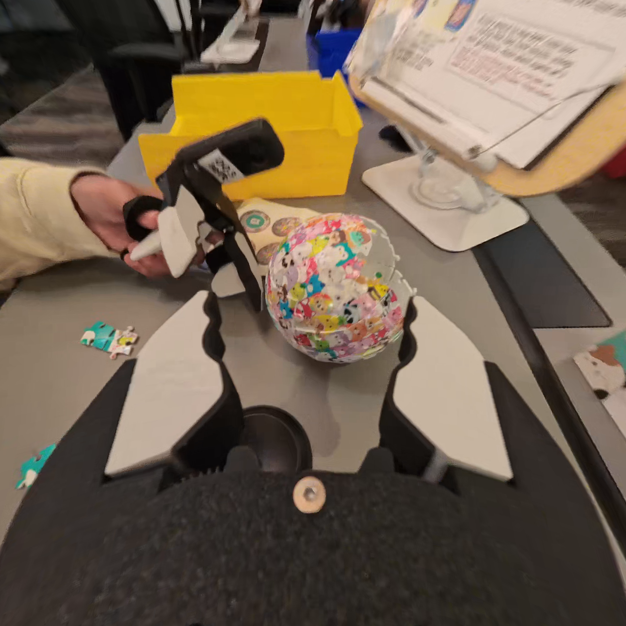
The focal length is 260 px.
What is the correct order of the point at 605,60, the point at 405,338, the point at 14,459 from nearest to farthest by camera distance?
the point at 405,338 → the point at 605,60 → the point at 14,459

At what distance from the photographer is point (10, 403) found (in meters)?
0.24

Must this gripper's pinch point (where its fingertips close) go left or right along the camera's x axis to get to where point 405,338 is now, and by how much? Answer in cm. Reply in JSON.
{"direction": "right", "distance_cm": 3.5}

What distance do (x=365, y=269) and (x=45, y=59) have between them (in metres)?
4.57

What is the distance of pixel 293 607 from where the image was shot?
37mm

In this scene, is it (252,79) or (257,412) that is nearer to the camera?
(257,412)

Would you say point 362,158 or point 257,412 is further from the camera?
point 362,158

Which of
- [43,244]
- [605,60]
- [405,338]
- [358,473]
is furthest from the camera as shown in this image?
[43,244]

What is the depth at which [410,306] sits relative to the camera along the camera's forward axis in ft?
0.37

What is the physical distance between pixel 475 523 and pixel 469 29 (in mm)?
390

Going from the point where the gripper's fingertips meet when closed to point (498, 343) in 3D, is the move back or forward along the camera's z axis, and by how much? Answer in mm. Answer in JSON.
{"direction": "forward", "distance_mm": 137}

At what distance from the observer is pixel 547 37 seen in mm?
211

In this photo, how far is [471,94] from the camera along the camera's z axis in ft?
0.83

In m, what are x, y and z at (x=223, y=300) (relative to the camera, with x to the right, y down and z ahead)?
(-0.106, -0.014, 0.311)

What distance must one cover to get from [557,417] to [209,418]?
0.31m

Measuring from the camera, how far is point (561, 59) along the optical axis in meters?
0.21

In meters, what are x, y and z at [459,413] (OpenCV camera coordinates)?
(0.038, 0.026, 0.068)

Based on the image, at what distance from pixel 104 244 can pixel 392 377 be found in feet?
1.07

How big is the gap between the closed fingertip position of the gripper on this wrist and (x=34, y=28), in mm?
4698

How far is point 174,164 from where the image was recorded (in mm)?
229

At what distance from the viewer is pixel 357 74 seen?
333 millimetres

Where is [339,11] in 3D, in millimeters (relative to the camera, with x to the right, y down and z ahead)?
(71, -815, 710)

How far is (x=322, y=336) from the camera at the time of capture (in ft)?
0.58

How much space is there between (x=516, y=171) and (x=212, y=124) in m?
0.50

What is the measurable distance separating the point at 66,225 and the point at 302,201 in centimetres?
29.1

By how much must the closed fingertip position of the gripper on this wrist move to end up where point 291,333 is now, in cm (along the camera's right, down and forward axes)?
(-1.5, 2.5, 4.8)

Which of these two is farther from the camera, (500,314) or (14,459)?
(500,314)
